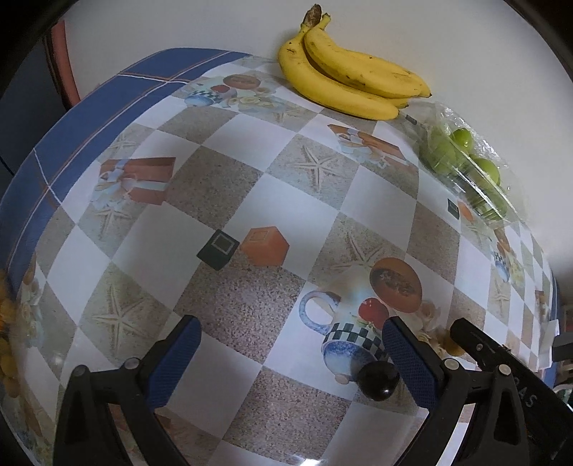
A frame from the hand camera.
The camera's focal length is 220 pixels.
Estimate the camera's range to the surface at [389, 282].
15.5 centimeters

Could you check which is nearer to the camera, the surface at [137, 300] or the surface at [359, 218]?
The surface at [137, 300]

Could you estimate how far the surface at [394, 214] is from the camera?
17.8 centimeters

